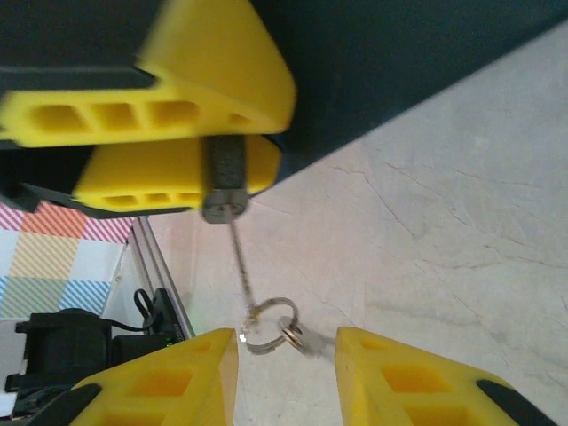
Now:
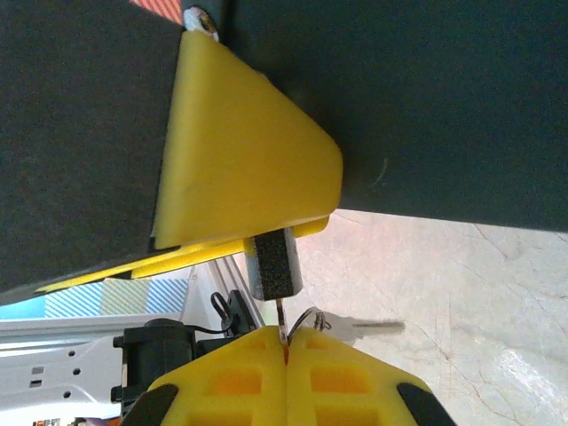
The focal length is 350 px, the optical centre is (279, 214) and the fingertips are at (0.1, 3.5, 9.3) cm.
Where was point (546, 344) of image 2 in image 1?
[441, 310]
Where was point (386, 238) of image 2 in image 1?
[313, 226]
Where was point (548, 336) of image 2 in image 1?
[443, 302]
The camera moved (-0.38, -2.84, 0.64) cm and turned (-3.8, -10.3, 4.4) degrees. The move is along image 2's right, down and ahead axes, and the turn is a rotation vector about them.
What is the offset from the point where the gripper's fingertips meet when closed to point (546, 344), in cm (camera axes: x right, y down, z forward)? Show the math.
In image 1: (441, 310)
Lens distortion: small
Without the rotation = (441, 310) rotated by (3.8, 10.3, -4.4) degrees = (529, 278)
Parallax in y = 278 − 344 = -66 px
Pixels from centre = 278 − 214 = 64 px
Depth = (focal length × move down − pixels from centre × move ahead) ÷ parallax = (350 × (-2.84) − 64 × 0.64) ÷ (-66) = (-994 − 40.96) ÷ (-66) = -1034.96 ÷ (-66) = 15.7 cm
Right of the camera ≈ 12.1 cm
Down from the camera ≈ 6.0 cm
Offset = (right, down, depth) − fingertips = (12.1, 6.0, 15.7) − (0.1, 3.5, 9.3) = (12.0, 2.5, 6.4) cm
Is that point where the fingertips would close? no
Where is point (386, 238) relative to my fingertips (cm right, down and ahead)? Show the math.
In image 1: (313, 226)
Lens distortion: small
Without the rotation = (313, 226) rotated by (3.8, 10.3, -4.4) degrees = (378, 198)
Parallax in y = 198 − 238 = -40 px
Pixels from centre = 198 − 214 = -16 px
Depth = (focal length × move down − pixels from centre × move ahead) ÷ parallax = (350 × (-2.84) − (-16) × 0.64) ÷ (-40) = (-994 − (-10.24)) ÷ (-40) = -983.76 ÷ (-40) = 24.6 cm
Right of the camera = (x − centre x) × depth ÷ focal length = (386 − 279) × 24.6 ÷ 350 = 7.5 cm
Down from the camera = (y − centre y) × depth ÷ focal length = (238 − 214) × 24.6 ÷ 350 = 1.7 cm
Offset = (right, down, depth) − fingertips = (7.5, 1.7, 24.6) − (0.1, 3.5, 9.3) = (7.4, -1.8, 15.3) cm
Is that point where the fingertips would close? no
